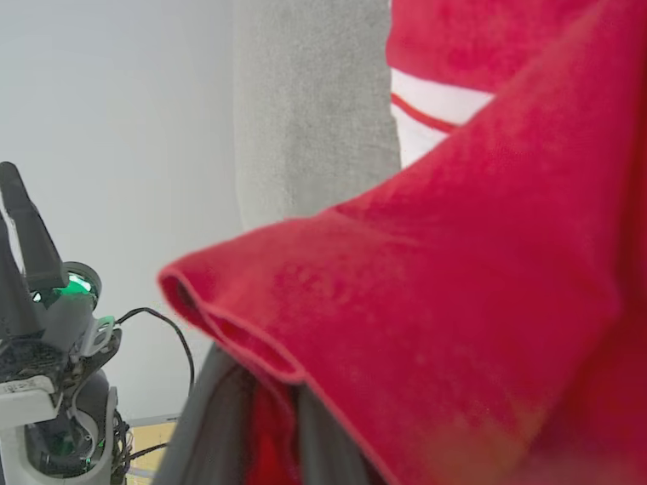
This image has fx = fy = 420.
In terms of distance to the camera, which is greater: the spot at (120, 87) or the spot at (4, 311)?

the spot at (120, 87)

In terms of distance to the camera, which is greater: the spot at (24, 12) or the spot at (325, 101)?

the spot at (24, 12)

In terms of distance to the camera, which is greater: the spot at (30, 77) or the spot at (288, 202)?

the spot at (30, 77)

Depth estimate for the spot at (138, 60), please.

58.5 centimetres

Using depth, how far is the spot at (288, 202) from the spot at (325, 101)?

9.0 centimetres

